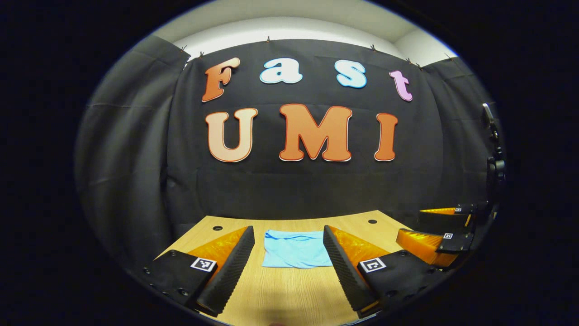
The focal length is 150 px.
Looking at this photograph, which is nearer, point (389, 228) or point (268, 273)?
point (268, 273)

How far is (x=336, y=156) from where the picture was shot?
2.272 ft

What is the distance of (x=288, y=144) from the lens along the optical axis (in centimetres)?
68.0

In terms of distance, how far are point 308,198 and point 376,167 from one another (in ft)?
1.42

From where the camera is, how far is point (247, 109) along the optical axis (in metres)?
0.65

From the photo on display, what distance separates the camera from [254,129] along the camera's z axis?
0.67m

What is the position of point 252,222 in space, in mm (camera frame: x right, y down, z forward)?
(-206, 361, 742)

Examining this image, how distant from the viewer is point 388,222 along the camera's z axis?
610 millimetres

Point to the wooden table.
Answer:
(289,290)

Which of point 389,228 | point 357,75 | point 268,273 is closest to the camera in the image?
point 268,273

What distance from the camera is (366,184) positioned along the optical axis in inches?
29.46

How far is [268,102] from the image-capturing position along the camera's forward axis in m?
0.65

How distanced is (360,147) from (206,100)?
2.963 ft

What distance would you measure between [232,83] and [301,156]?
59.7 cm

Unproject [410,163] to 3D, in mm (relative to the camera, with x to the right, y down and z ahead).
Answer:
(817, -15, 717)

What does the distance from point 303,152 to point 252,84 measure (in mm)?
489

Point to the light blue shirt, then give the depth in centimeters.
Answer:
(296, 248), 49.1 centimeters

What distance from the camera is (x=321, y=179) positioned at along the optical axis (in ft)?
2.40
